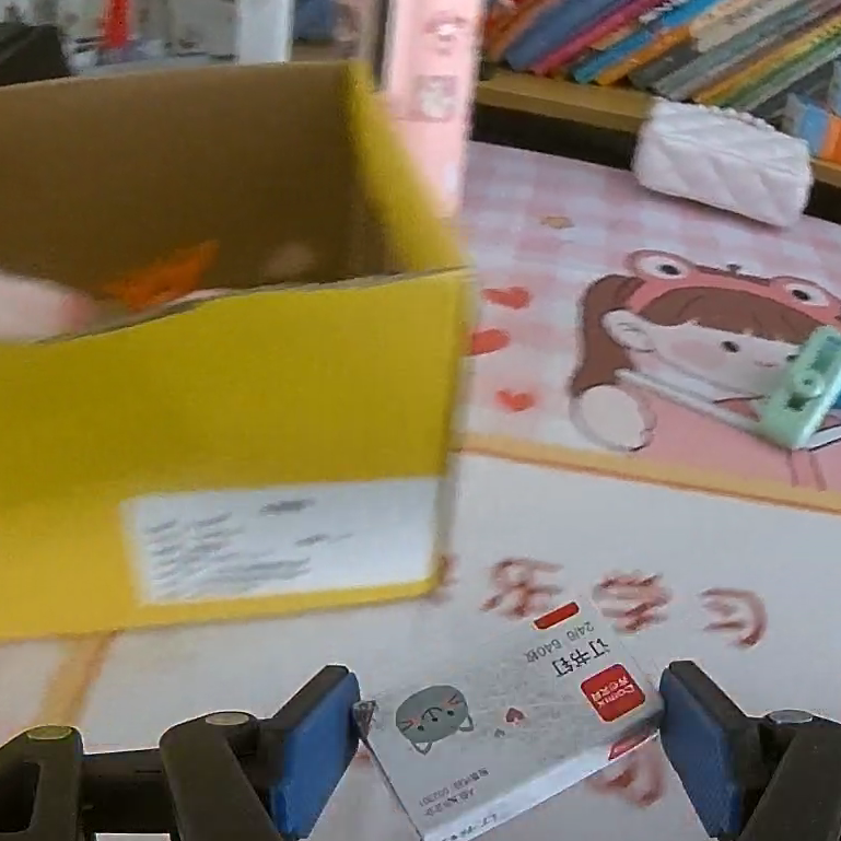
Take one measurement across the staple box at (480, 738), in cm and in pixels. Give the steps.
Actual size ≈ 4.7 cm
Endpoints: (389, 786), (631, 661)
Size in the image = √((631 − 389)² + (786 − 661)²) = 272 px
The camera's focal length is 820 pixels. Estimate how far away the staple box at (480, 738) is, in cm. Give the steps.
Distance from the camera = focal length × actual size ÷ size in the image = 820 × 4.7 ÷ 272 = 14.2 cm
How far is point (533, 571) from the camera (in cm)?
27.8
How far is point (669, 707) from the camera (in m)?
0.13
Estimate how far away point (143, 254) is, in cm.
35.4
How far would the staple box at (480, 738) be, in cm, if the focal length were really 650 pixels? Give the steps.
Distance from the camera = focal length × actual size ÷ size in the image = 650 × 4.7 ÷ 272 = 11.2 cm
